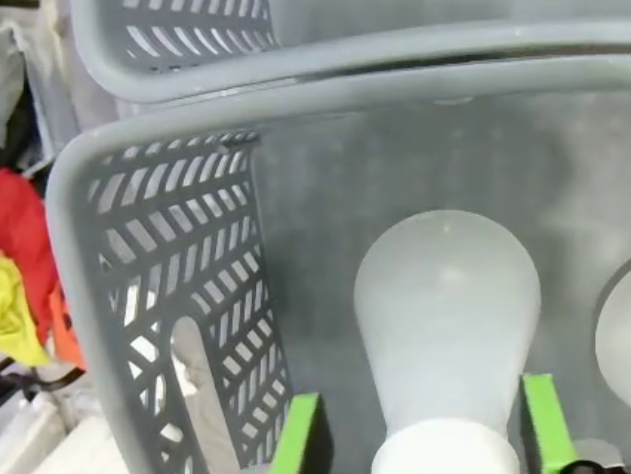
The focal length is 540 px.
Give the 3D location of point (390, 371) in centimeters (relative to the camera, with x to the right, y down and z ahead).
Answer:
(2.3, 4.1, 16.2)

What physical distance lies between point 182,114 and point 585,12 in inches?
6.80

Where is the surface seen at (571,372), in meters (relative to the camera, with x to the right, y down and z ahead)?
(0.125, 0.067, 0.239)

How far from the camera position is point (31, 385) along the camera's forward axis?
4.739ft

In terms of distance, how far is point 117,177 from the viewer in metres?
0.158

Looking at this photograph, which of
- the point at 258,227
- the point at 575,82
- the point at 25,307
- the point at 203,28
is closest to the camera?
the point at 575,82

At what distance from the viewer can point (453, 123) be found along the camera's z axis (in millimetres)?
222

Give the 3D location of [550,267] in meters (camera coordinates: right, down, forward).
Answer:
(0.106, 0.013, 0.229)

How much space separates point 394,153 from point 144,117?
0.132 meters

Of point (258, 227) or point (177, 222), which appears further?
point (258, 227)

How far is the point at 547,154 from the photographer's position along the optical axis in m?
0.216

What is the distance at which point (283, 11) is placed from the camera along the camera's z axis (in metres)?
0.227

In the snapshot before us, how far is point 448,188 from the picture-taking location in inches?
9.11

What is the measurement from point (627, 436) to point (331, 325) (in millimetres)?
172

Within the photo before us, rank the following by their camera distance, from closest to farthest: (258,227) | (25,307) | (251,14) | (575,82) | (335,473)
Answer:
(575,82) < (251,14) < (258,227) < (335,473) < (25,307)

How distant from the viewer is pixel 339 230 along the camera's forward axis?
0.249 metres

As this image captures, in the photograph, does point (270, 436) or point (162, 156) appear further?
point (270, 436)

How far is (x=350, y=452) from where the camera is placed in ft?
0.929

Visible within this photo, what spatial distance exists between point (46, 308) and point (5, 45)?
0.635 m

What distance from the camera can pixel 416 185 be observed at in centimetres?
23.5

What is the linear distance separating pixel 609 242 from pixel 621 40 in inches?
5.91

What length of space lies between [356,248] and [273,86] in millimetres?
141

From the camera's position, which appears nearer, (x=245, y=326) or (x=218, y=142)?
(x=218, y=142)
